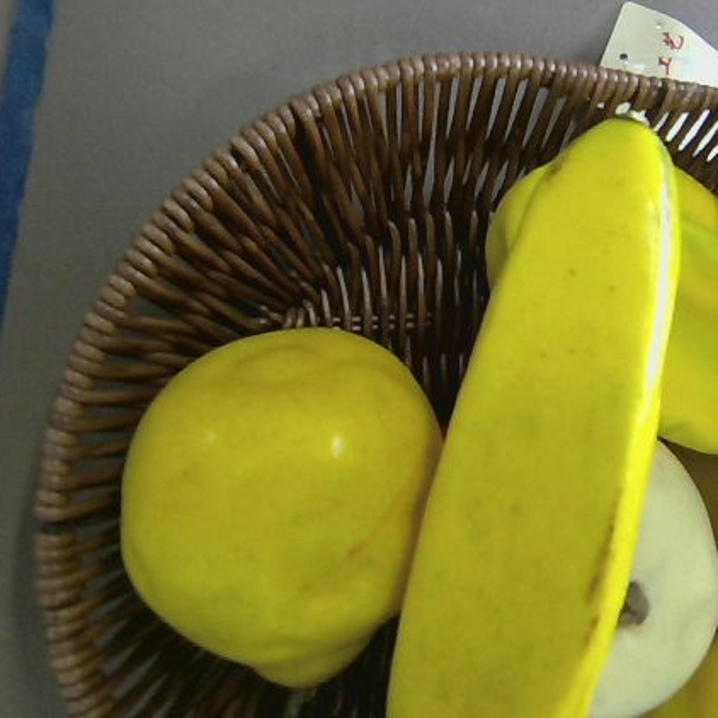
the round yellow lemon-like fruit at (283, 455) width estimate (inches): 2.4
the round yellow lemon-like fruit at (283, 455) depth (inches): 5.9
